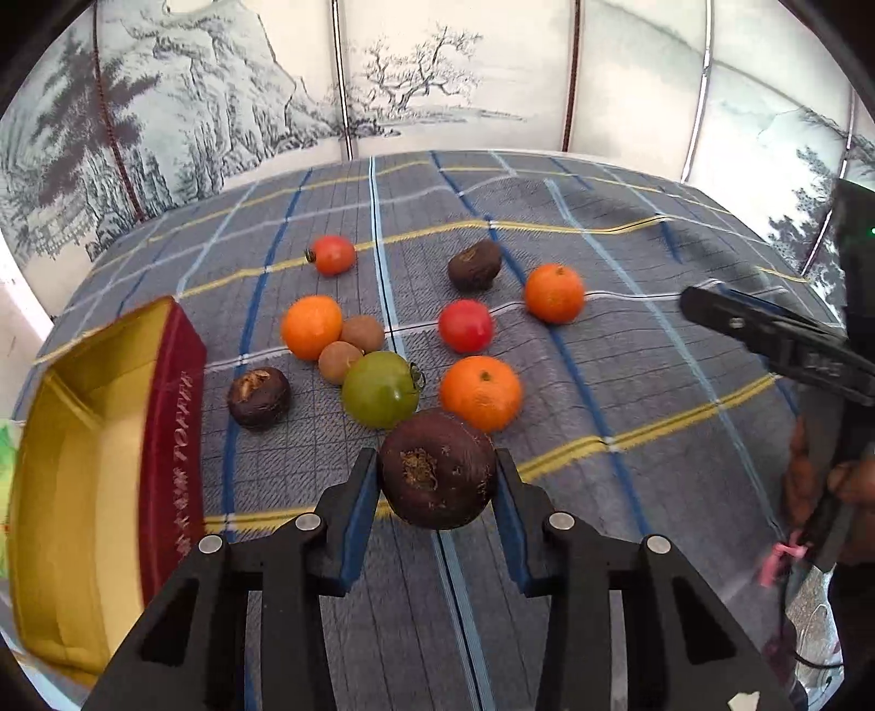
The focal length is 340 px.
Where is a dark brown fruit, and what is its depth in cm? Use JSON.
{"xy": [436, 460], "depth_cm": 9.9}
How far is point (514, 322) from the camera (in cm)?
20.9
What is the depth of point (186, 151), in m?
0.424
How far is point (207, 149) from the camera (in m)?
0.445
